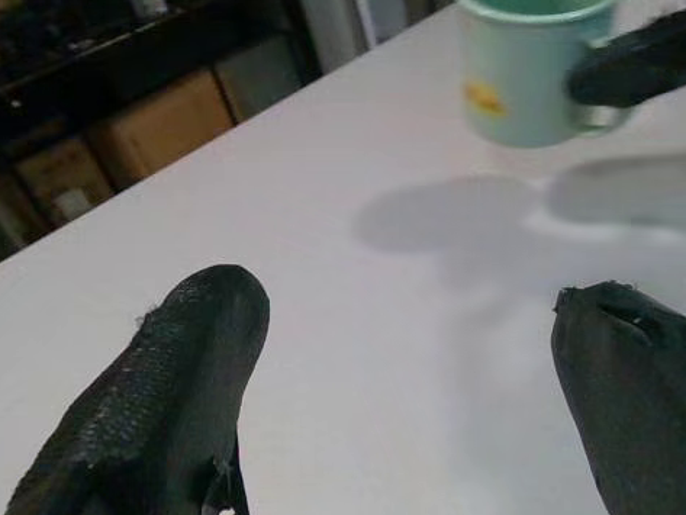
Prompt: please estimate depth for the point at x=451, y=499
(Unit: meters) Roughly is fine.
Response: The point at x=451, y=499 sits 0.23 m from the camera.

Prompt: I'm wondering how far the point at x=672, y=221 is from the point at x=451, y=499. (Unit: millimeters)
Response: The straight-line distance between the point at x=451, y=499 and the point at x=672, y=221 is 206 mm.

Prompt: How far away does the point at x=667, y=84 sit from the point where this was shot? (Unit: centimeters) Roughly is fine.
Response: The point at x=667, y=84 has a depth from the camera of 26 cm.

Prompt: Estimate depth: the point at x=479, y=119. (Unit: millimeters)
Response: Seen from the camera, the point at x=479, y=119 lies at a depth of 337 mm.

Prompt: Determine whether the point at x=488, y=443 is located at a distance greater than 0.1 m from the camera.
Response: yes

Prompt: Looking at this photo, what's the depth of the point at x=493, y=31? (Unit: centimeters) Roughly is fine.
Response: Seen from the camera, the point at x=493, y=31 lies at a depth of 29 cm.

